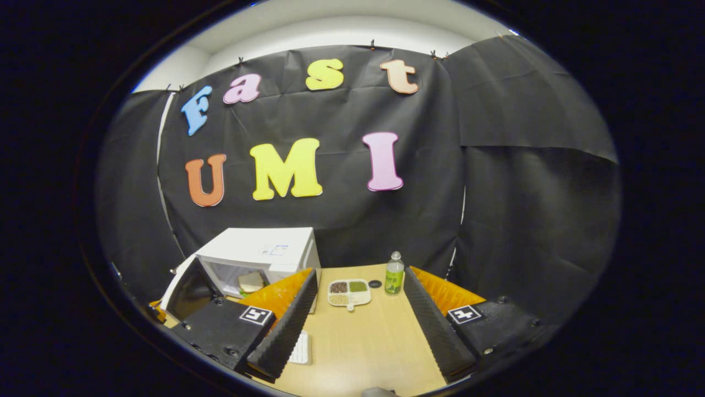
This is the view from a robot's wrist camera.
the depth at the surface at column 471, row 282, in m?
0.714 m
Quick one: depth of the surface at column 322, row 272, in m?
0.696 m
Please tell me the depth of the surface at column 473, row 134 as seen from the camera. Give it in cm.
68.9 cm
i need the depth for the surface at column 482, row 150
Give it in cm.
65.9 cm
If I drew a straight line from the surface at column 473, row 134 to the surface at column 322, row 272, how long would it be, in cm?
104.9 cm
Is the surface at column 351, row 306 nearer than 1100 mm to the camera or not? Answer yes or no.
yes
